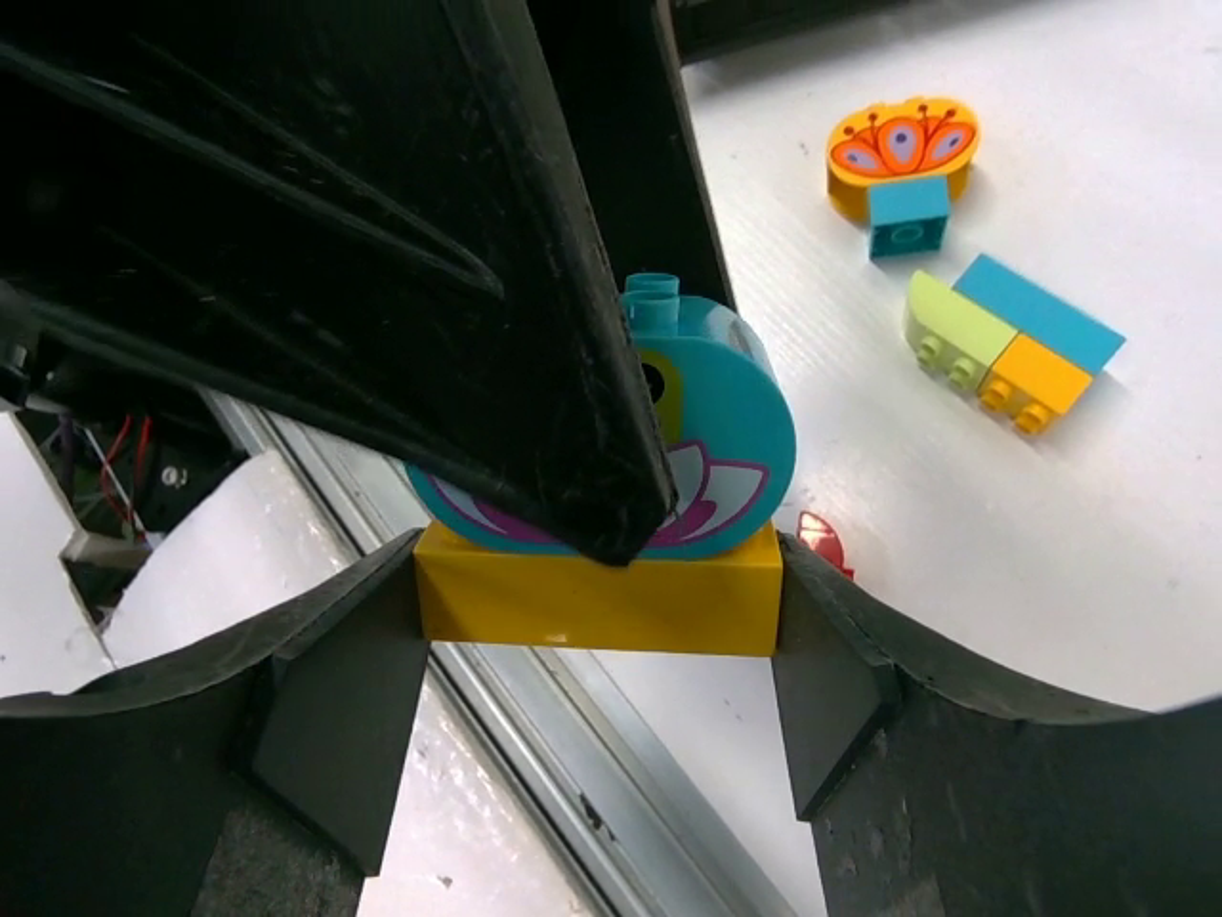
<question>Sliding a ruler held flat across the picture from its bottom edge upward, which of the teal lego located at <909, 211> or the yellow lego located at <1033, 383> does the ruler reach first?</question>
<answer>the yellow lego</answer>
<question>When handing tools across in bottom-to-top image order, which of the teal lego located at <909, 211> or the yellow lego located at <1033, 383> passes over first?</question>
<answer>the yellow lego</answer>
